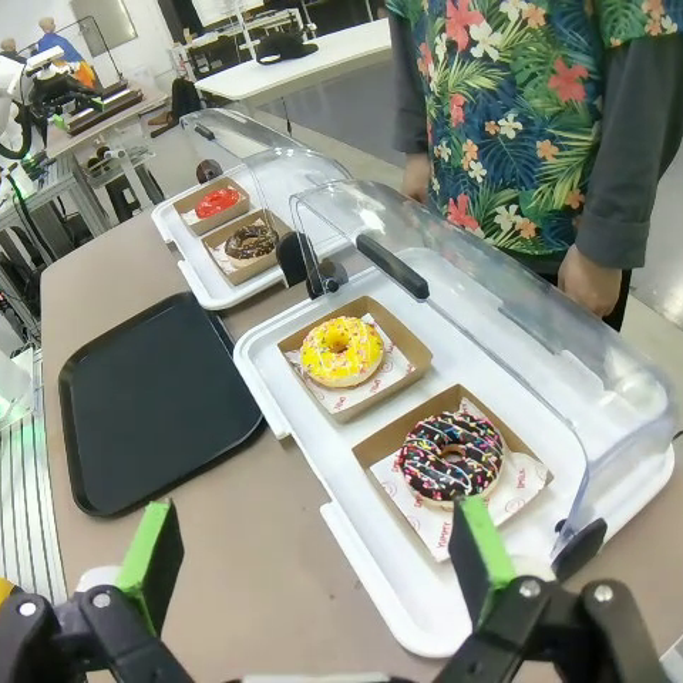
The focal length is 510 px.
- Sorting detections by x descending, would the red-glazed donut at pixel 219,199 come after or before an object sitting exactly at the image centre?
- After
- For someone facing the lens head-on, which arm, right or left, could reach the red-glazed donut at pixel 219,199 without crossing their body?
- Right
